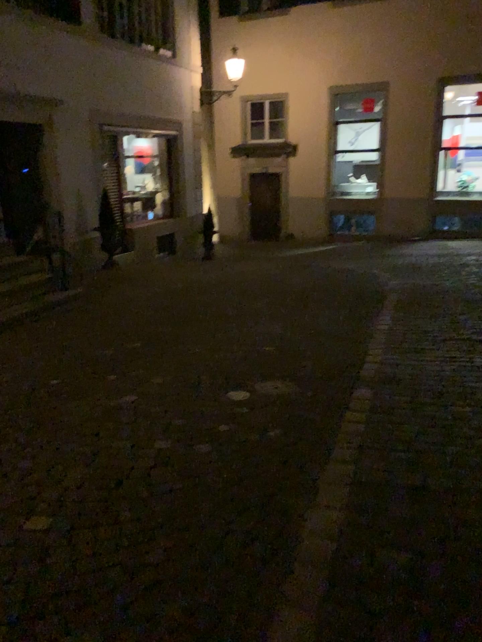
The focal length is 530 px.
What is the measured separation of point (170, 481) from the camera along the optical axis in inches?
103

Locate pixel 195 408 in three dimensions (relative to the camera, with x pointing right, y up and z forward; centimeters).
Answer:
(-29, -63, 354)

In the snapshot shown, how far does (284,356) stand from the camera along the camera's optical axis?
4.62 m

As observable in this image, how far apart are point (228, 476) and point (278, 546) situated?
0.58 metres

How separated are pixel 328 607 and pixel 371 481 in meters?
0.86

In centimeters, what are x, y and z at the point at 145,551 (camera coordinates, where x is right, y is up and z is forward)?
(-37, -94, 211)

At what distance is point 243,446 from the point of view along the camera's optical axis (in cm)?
302

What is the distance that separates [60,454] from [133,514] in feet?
2.45

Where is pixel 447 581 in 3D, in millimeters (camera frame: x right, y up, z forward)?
(750, -972, 1932)

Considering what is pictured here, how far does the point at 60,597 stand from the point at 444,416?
2437mm

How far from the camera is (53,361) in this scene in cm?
444

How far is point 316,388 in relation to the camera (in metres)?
3.91

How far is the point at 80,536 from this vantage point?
2195mm

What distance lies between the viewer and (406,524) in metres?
2.27

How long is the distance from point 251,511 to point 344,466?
0.63 meters

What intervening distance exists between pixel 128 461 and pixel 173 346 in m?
2.10

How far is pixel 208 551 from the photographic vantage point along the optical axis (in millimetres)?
2115

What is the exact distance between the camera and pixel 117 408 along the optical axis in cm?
351
